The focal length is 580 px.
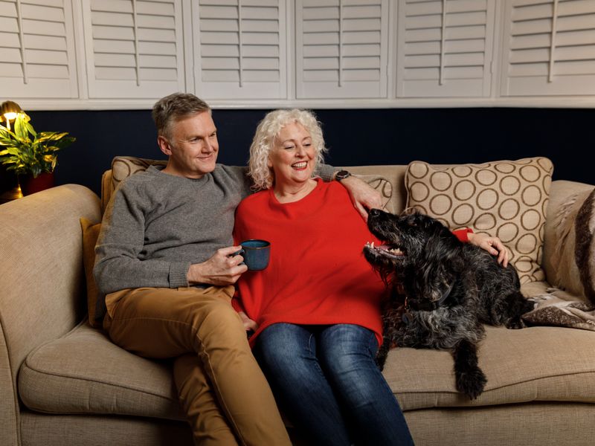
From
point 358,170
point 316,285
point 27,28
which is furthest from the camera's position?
point 27,28

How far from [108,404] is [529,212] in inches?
74.0

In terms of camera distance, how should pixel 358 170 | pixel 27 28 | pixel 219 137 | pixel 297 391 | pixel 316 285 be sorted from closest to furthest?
pixel 297 391 < pixel 316 285 < pixel 358 170 < pixel 27 28 < pixel 219 137

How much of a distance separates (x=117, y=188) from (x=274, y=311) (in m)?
0.76

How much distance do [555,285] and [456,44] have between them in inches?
78.2

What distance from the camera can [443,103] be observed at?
153 inches

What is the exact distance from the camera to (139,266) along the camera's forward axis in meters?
1.99

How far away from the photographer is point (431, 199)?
2545 mm

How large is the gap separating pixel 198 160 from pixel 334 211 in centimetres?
55

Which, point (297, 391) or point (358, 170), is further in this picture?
point (358, 170)

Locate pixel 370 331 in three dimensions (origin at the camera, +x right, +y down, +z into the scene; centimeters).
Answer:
(24, 37, 193)

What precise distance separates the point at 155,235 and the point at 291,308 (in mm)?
586

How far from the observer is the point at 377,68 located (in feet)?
13.0

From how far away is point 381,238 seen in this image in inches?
74.0

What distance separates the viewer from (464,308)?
6.62ft

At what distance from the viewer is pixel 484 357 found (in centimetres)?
188

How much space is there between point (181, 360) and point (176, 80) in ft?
8.16

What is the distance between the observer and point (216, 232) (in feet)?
7.14

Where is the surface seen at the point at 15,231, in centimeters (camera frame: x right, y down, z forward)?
(-99, 3, 201)

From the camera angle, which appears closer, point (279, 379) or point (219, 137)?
point (279, 379)

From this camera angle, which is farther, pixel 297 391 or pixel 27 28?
pixel 27 28

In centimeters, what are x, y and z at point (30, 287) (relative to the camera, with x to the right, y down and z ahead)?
(-90, 22, 194)

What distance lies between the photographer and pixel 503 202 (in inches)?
99.7
